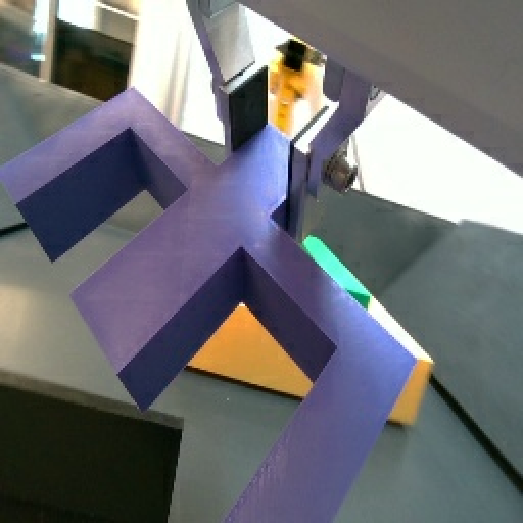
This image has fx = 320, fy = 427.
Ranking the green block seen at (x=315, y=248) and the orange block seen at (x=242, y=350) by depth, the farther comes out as the green block.
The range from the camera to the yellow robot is 22.3 inches.
